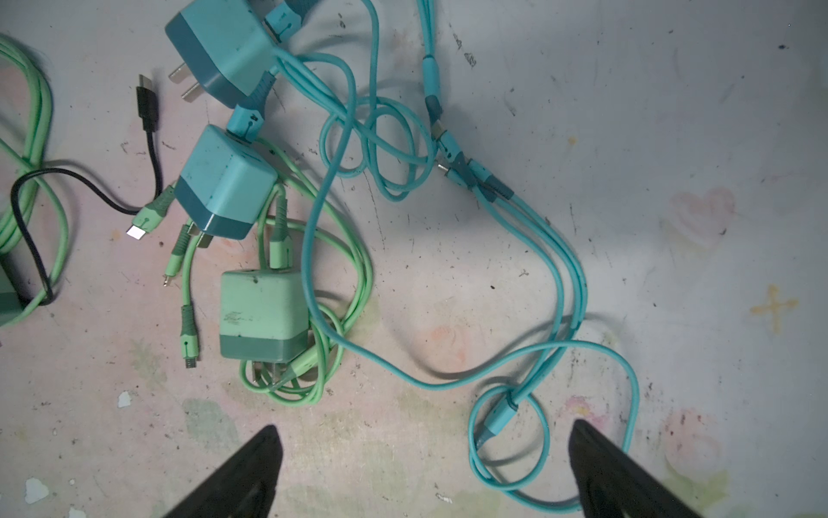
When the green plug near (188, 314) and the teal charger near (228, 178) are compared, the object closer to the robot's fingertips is the teal charger.
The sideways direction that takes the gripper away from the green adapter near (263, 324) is right.
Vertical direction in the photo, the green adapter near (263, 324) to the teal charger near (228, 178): up.
